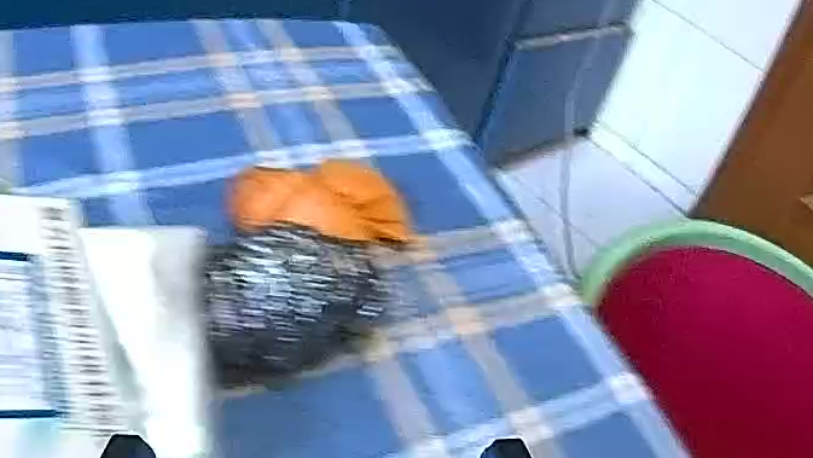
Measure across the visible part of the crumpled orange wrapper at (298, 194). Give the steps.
True size: about 7.3 cm
Edge pixels: (230, 186), (409, 209)
Apparent size = sqrt((409 - 230)^2 + (209 - 186)^2) = 180 px
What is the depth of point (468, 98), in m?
1.15
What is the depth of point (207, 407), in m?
0.19
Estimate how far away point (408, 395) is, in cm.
24.2
